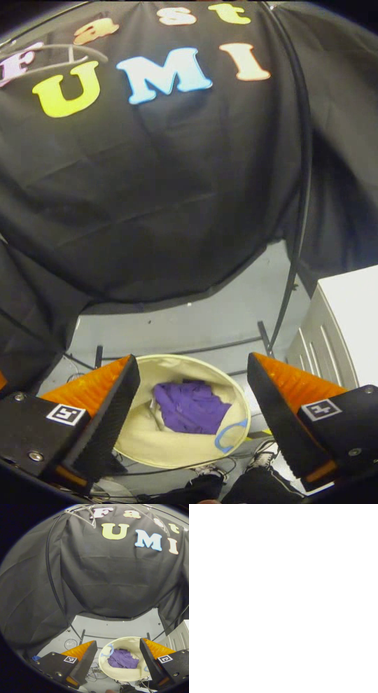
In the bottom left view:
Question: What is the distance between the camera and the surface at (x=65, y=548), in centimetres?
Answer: 82.7 cm

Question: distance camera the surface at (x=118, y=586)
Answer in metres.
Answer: 1.019 m

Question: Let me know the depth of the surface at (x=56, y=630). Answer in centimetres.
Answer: 107.4 cm

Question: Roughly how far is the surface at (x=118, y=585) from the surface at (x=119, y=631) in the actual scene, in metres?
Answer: 0.723 m

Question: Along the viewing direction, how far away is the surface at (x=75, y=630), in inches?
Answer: 33.6 in

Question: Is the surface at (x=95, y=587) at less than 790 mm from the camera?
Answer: no

